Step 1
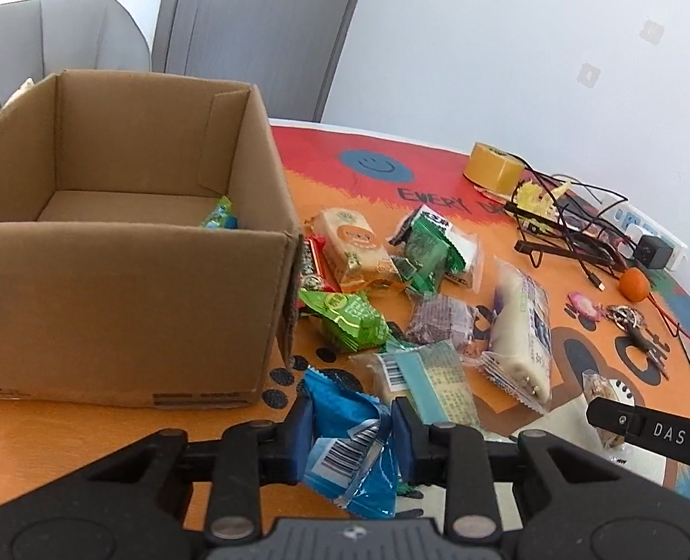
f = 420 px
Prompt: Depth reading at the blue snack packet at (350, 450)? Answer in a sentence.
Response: The blue snack packet at (350, 450) appears at a camera distance of 13.4 centimetres.

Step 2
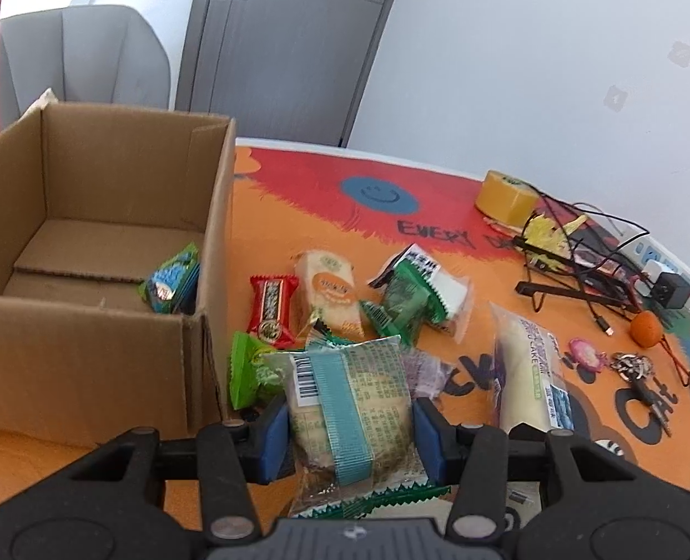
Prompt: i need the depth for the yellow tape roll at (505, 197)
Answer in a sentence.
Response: The distance between the lens and the yellow tape roll at (505, 197) is 49.8 centimetres.

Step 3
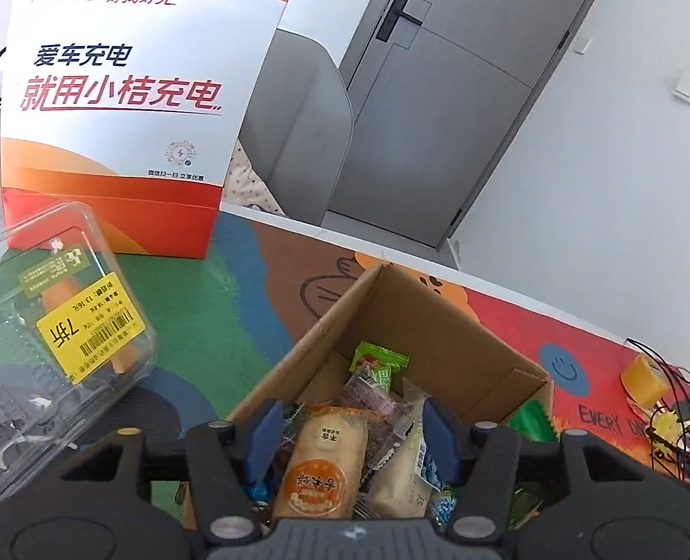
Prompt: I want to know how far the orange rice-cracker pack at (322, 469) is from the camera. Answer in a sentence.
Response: The depth of the orange rice-cracker pack at (322, 469) is 19.1 centimetres.

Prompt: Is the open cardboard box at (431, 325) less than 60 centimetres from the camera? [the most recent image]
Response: Yes.

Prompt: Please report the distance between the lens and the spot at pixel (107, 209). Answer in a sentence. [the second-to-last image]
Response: The camera sees the spot at pixel (107, 209) at a depth of 28.0 centimetres.

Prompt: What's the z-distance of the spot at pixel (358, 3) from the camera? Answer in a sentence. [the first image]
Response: Relative to the camera, the spot at pixel (358, 3) sits at a depth of 162.1 centimetres.

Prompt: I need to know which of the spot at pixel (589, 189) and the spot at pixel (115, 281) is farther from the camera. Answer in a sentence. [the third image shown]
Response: Checking the spot at pixel (589, 189) against the spot at pixel (115, 281), the farther from the camera turns out to be the spot at pixel (589, 189).

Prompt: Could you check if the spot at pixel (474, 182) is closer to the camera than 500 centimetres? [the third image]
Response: Yes.

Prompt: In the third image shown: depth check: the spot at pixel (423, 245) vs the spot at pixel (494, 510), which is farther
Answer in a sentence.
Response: As for the spot at pixel (423, 245) and the spot at pixel (494, 510), the farther away is the spot at pixel (423, 245).

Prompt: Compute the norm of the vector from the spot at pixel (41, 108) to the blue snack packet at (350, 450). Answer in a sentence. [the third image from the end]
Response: Going straight from the spot at pixel (41, 108) to the blue snack packet at (350, 450) covers 27.2 centimetres.

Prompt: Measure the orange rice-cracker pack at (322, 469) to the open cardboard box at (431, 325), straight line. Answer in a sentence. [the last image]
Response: Between the orange rice-cracker pack at (322, 469) and the open cardboard box at (431, 325), the distance is 13.8 centimetres.

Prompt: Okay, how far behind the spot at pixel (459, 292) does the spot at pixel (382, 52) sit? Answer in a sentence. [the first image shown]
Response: Along the depth axis, the spot at pixel (382, 52) lies beyond the spot at pixel (459, 292) by 116.8 centimetres.

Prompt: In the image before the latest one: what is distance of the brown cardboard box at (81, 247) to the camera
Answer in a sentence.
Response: Along the camera's viewing axis, the brown cardboard box at (81, 247) is 25.7 centimetres out.

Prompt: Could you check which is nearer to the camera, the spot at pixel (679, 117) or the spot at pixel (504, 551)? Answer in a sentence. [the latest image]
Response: Between the spot at pixel (679, 117) and the spot at pixel (504, 551), the one closer to the camera is the spot at pixel (504, 551).

